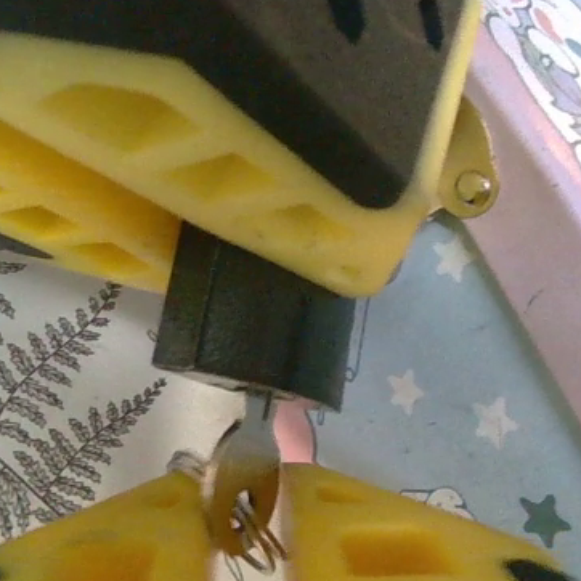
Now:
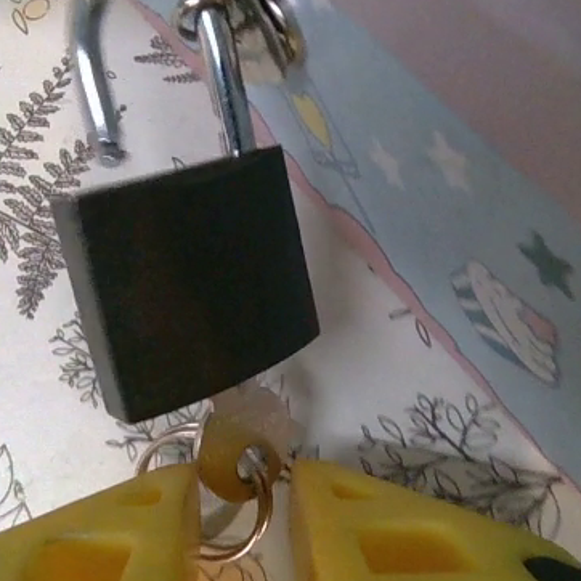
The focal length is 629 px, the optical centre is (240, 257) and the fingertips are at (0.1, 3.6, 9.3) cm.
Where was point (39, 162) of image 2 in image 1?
[63, 415]
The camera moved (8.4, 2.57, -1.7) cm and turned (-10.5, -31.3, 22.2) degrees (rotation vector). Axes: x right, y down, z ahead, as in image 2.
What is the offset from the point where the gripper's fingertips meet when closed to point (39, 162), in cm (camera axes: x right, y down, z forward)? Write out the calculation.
Match in image 1: (63, 415)
Lens distortion: small
With the camera's turn undone = (63, 415) rotated by (10.5, 31.3, -22.2) degrees = (458, 285)
Shift in x = 458 − 39 = 419 px
Pixels from centre = 458 − 240 = 218 px
Depth = (focal length × move right − pixels from centre × move ahead) / shift = (629 × 8.4 − 218 × (-1.7)) / 419 = (5283.6 − (-370.6)) / 419 = 5654.2 / 419 = 13.5 cm
Right of the camera = (x − centre x) × depth / focal length = (39 − 240) × 13.5 / 629 = -4.3 cm
Down from the camera = (y − centre y) × depth / focal length = (162 − 257) × 13.5 / 629 = -2.0 cm
Offset = (right, down, depth) − fingertips = (-4.3, -2.0, 13.5) − (0.1, 3.6, 9.3) = (-4.4, -5.6, 4.2) cm
Between the fingers? no
